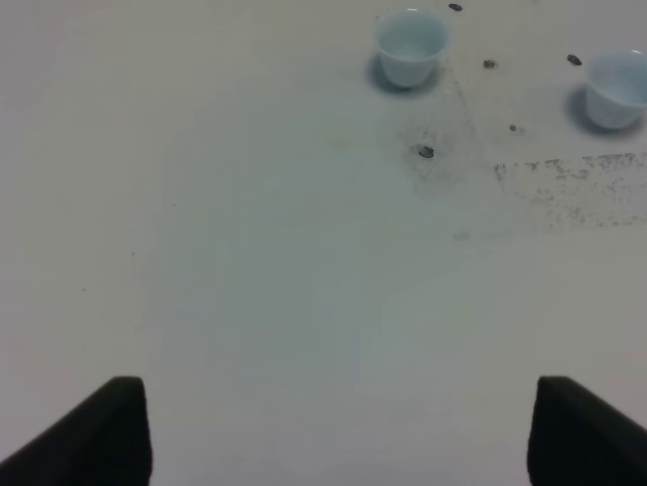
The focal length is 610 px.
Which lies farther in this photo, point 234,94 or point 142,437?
point 234,94

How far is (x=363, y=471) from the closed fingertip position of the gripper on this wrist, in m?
0.238

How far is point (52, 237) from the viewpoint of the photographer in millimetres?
422

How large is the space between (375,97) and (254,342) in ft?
0.759

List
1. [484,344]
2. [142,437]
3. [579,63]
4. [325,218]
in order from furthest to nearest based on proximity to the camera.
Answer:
[579,63], [325,218], [484,344], [142,437]

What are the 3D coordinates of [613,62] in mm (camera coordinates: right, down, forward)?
(221, -143, 481)

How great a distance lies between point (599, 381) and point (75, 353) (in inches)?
12.52

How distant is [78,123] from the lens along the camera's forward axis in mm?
478

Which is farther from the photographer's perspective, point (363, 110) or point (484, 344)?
point (363, 110)

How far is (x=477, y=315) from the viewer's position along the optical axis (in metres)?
0.395

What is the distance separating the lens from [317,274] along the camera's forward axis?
0.410 m

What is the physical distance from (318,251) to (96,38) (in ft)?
0.938

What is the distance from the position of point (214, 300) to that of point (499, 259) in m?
0.193

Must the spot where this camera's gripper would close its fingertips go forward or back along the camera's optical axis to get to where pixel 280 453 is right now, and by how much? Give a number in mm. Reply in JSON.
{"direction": "forward", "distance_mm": 223}

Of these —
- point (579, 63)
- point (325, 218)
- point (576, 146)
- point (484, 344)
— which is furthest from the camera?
point (579, 63)

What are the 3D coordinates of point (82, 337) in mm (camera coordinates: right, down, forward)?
(-153, 56, 383)

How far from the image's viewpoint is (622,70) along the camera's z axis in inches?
18.97

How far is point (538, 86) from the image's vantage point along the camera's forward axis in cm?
51.0

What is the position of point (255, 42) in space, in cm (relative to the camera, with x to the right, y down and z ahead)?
(-6.4, -17.7, 53.3)

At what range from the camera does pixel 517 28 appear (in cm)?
54.8

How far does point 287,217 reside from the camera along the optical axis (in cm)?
43.5

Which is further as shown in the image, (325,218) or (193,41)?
(193,41)

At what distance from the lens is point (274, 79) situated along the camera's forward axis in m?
0.509

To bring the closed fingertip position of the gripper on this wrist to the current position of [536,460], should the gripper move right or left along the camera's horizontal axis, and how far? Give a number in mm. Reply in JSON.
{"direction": "right", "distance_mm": 37}

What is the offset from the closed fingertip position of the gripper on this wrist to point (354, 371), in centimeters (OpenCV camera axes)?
(1.2, 4.5, 25.0)

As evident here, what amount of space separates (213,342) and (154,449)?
2.74 inches

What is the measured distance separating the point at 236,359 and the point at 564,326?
20.8 cm
